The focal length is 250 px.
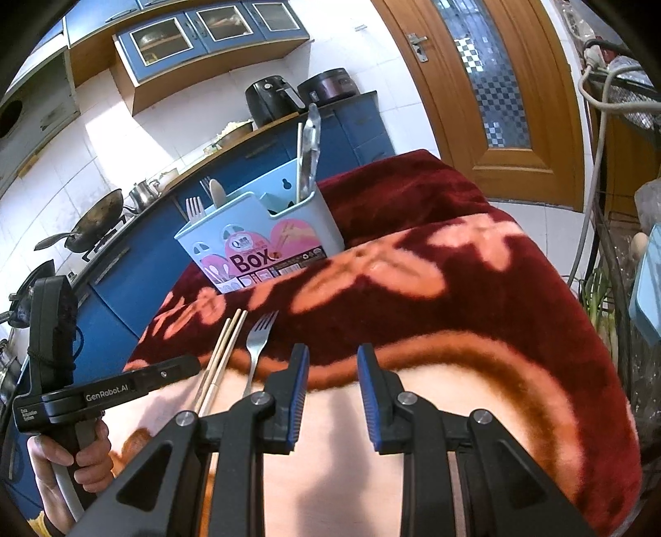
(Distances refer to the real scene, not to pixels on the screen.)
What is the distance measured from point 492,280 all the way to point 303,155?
8.42 inches

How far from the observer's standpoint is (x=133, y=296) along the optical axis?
0.601 metres

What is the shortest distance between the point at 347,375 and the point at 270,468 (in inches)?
3.14

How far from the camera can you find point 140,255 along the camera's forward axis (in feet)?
1.973

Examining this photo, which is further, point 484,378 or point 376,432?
point 484,378

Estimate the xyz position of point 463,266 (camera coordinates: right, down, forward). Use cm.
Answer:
(10.3, -1.6, 17.9)

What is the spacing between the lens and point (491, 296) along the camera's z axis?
5.78 inches

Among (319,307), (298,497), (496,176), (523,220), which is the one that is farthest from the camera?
(496,176)

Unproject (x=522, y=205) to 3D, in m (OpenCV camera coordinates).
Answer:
(1.068, -0.452, 1.066)

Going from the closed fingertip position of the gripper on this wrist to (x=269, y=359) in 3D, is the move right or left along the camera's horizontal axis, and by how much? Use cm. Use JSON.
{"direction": "left", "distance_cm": 5.1}

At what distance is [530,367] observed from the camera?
0.101 meters

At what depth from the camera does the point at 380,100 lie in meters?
1.177

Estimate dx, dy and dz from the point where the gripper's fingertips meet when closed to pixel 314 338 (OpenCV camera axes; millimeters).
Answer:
(-14, 3, 64)

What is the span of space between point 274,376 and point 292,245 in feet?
0.645

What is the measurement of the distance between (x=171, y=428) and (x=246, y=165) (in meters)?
0.909

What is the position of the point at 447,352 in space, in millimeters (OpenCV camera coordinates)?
(69, 39, 136)

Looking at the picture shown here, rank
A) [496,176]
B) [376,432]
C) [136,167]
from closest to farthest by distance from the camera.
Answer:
[376,432] < [136,167] < [496,176]

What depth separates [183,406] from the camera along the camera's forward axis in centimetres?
19.5

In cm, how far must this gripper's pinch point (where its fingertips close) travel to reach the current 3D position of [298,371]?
3.3

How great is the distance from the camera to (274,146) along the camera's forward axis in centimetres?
84.9

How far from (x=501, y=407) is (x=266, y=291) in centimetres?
24.9

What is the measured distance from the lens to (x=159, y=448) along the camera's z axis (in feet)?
0.167

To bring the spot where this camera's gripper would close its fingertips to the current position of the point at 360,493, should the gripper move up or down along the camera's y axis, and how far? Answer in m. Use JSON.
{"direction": "down", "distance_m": 0.067}

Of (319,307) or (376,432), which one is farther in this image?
(319,307)

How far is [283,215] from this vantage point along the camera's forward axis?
0.819ft

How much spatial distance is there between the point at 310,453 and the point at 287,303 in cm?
14.7

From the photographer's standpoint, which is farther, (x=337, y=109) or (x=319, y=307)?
(x=337, y=109)
